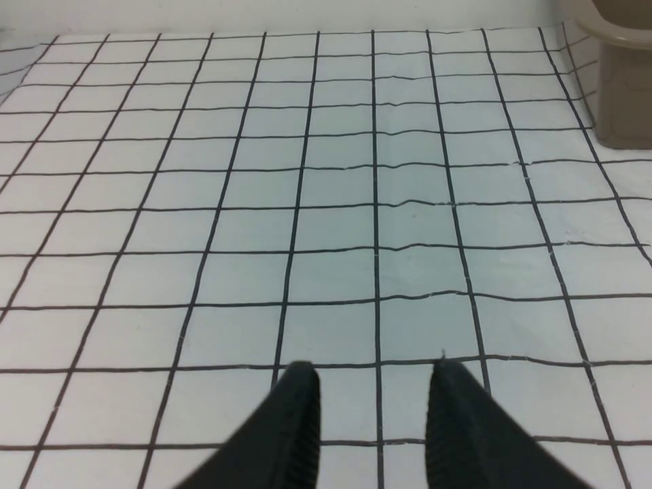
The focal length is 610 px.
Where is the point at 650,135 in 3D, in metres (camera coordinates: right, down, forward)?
(0.210, -0.071, 0.388)

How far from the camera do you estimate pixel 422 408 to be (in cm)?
26.6

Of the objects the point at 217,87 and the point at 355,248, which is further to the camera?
the point at 217,87

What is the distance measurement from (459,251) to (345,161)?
11.2cm

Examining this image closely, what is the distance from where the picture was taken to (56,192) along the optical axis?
0.41 metres

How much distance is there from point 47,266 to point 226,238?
0.321 feet

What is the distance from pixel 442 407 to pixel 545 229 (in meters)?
0.27

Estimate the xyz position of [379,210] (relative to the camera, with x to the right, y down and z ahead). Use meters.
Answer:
(0.033, -0.020, 0.370)

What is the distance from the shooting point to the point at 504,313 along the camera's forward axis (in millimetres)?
302

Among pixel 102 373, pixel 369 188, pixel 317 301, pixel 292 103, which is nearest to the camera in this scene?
pixel 102 373

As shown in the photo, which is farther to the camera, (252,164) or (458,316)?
(252,164)

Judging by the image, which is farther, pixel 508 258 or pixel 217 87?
pixel 217 87

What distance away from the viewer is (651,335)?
0.29 meters

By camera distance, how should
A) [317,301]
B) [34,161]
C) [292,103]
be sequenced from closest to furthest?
1. [317,301]
2. [34,161]
3. [292,103]

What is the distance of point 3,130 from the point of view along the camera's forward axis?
0.47 meters

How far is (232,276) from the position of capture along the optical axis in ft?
1.10

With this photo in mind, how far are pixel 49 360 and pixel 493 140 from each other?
303 mm

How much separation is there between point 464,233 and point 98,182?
0.781ft

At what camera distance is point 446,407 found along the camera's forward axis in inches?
3.79

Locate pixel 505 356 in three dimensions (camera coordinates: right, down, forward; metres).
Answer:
(0.084, 0.053, 0.283)

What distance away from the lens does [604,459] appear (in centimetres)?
24.1

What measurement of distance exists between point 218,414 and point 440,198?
0.615 ft

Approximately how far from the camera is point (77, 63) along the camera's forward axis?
0.54m
